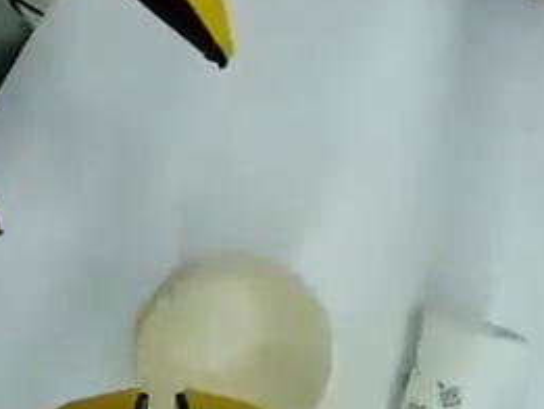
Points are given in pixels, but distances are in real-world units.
Measure how far point <32, 92> and point <121, 332> are from each other.
0.151m
How far is point <19, 228> away from point <234, 117>?
0.141m
Work out how far point <32, 92> is from the camera's viewpoint.
0.224m
How far does the camera sit from point <242, 362>?
0.243m
How far away from the viewer does point <307, 147> sit?
0.266m
How far from point <242, 362> is point <307, 147>?
0.132m
